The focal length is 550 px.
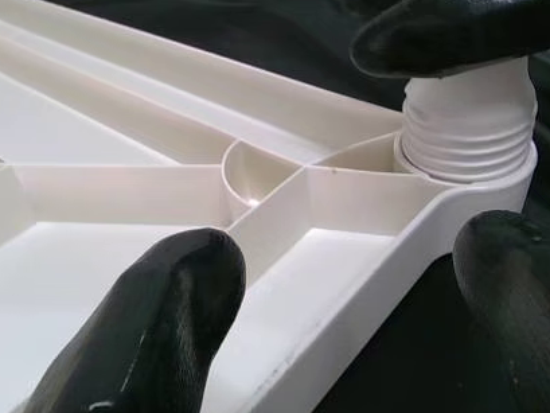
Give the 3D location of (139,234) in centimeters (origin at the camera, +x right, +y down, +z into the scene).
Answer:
(-5.3, 1.1, 22.2)

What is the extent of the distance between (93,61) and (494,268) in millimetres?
340

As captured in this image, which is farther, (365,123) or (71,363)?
(365,123)

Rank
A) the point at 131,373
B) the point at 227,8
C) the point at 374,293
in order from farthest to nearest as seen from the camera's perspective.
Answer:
the point at 227,8 → the point at 374,293 → the point at 131,373

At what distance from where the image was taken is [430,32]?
0.149 m

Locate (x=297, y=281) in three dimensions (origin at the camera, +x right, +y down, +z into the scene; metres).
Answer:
(0.009, 0.026, 0.191)

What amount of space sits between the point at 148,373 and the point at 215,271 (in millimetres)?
28

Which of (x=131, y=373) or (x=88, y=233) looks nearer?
(x=131, y=373)

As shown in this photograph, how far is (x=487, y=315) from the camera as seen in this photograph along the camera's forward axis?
3.50 inches

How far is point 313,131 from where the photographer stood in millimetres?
259

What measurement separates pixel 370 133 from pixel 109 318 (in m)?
0.185

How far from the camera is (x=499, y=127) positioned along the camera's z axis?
181 mm

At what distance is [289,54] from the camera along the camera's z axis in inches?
13.50

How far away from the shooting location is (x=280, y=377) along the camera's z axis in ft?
0.481

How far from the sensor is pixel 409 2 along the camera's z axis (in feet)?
0.498

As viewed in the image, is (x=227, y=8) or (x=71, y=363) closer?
(x=71, y=363)

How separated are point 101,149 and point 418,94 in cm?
16.7

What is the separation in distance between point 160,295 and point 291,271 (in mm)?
123

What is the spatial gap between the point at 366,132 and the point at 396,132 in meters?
0.026

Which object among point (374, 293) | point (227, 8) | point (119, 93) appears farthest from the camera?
point (227, 8)

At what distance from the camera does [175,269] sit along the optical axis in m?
0.081

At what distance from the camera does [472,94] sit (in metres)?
0.175

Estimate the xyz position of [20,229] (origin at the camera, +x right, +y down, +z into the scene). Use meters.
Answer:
(-0.103, 0.009, 0.228)
